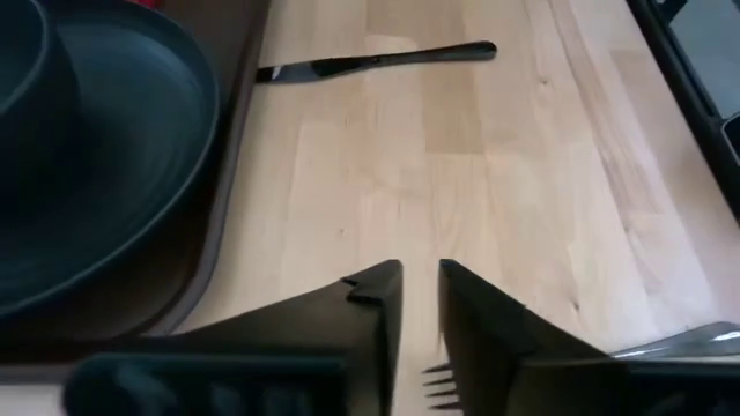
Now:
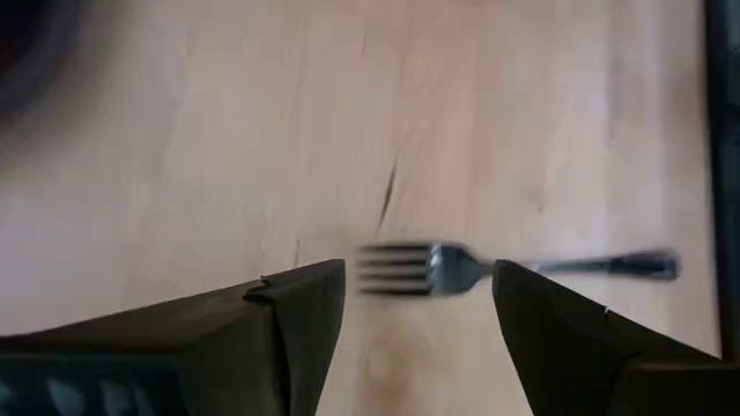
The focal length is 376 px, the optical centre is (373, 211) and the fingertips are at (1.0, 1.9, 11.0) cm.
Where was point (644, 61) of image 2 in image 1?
[639, 156]
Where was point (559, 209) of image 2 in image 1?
[596, 303]
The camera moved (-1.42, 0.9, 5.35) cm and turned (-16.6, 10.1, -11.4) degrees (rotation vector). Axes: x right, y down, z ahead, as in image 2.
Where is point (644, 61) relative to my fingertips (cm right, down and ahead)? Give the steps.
Same point in image 1: (639, 156)
Lens distortion: small
With the camera's turn undone = (639, 156) rotated by (16.6, -10.1, 11.4) degrees = (578, 97)
Disparity in x = 578 - 644 = -66 px
Pixels from centre = 578 - 373 = 205 px
Depth = (focal length · move right - pixels from centre · move ahead) / disparity = (376 · (-1.42) - 205 · 5.35) / (-66) = (-533.92 - 1096.75) / (-66) = -1630.67 / (-66) = 24.7 cm
Right of the camera ≈ 18.1 cm
Down from the camera ≈ -10.0 cm
From the fingertips = (right, down, depth) - fingertips = (18.1, -10.0, 24.7) - (1.0, 1.9, 11.0) = (17.1, -11.9, 13.7) cm
If I closed now, would that point be between the fingertips? no
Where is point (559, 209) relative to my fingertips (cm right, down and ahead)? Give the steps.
Same point in image 1: (596, 303)
Lens distortion: small
With the camera's turn undone = (596, 303) rotated by (16.6, -10.1, 11.4) degrees = (498, 221)
Disparity in x = 498 - 559 = -61 px
Pixels from centre = 498 - 373 = 125 px
Depth = (focal length · move right - pixels from centre · move ahead) / disparity = (376 · (-1.42) - 125 · 5.35) / (-61) = (-533.92 - 668.75) / (-61) = -1202.67 / (-61) = 19.7 cm
Right of the camera = (x - centre x) · depth / focal length = (559 - 373) · 19.7 / 376 = 9.7 cm
Down from the camera = (y - centre y) · depth / focal length = (209 - 211) · 19.7 / 376 = -0.1 cm
From the fingertips = (right, down, depth) - fingertips = (9.7, -0.1, 19.7) - (1.0, 1.9, 11.0) = (8.7, -2.0, 8.7) cm
If I closed now, would that point be between the fingertips? no
